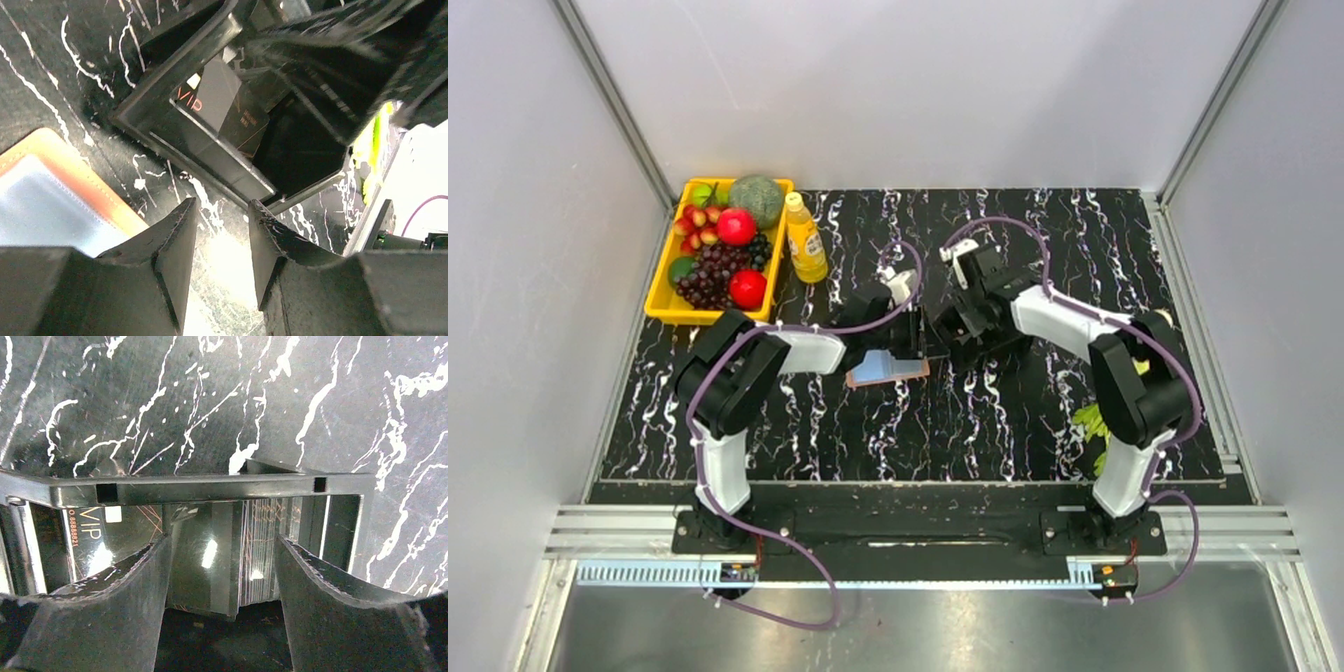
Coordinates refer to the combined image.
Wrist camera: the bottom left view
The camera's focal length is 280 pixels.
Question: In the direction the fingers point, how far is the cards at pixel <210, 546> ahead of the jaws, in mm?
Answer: 10mm

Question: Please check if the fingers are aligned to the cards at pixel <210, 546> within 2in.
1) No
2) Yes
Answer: 2) Yes

